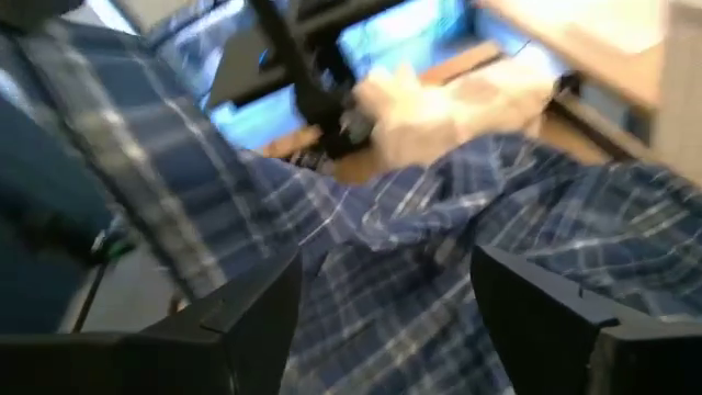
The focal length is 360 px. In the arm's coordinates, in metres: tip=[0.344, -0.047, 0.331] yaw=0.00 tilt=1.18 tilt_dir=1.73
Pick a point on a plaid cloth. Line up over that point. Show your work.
Plaid cloth: at (600, 221)
Where the gripper would land: below the image
Gap right in the image ≈ 0.159 m
Gap up in the image ≈ 0.180 m
Image right, in the arm's axes = (cos(yaw), sin(yaw)) = (cos(0.00), sin(0.00)) = (1.000, 0.000)
Image up, in the arm's axes = (-sin(yaw), cos(yaw)) = (0.000, 1.000)
Move = gap right × image right + gap up × image up = 0.159 × (1.000, 0.000) + 0.180 × (0.000, 1.000) = (0.159, 0.180) m
Goal = tip + move = (0.344, -0.047) + (0.159, 0.180) = (0.503, 0.133) m
Length of the move = √(0.159² + 0.180²) = 0.240 m
Lined up to begin with (within 0.02 m)? 0.240 ≥ 0.02, so no
